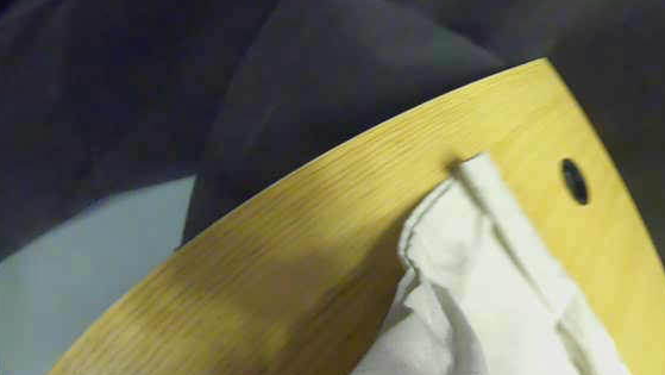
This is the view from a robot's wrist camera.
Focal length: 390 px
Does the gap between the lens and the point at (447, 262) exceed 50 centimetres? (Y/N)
N.
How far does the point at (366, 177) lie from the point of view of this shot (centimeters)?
21.5 centimetres.
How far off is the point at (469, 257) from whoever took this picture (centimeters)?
20.9 centimetres.
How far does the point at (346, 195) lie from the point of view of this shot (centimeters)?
20.4 centimetres.
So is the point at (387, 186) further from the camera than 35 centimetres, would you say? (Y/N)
N.
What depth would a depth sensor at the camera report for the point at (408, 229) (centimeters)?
20.4 centimetres.
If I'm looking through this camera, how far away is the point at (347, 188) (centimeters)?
20.6 centimetres.
